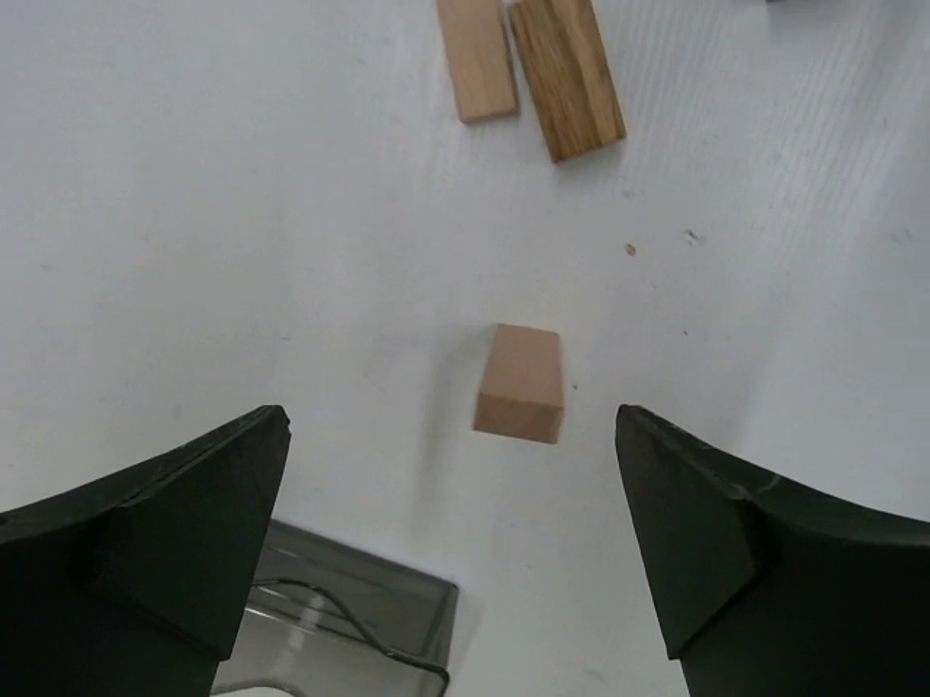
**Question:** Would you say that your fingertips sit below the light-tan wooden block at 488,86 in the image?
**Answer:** Yes.

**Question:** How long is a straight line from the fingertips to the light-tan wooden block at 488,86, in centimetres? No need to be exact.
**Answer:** 15 cm.

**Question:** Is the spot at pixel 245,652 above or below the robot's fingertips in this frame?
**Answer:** Below.

